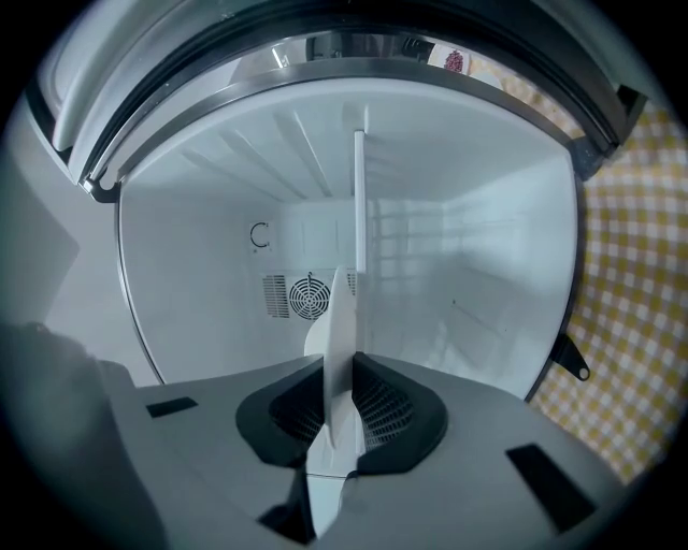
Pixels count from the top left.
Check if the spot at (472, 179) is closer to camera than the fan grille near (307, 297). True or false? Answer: True.
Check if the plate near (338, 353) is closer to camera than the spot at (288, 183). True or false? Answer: True.
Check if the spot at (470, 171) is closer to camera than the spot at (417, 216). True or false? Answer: True.
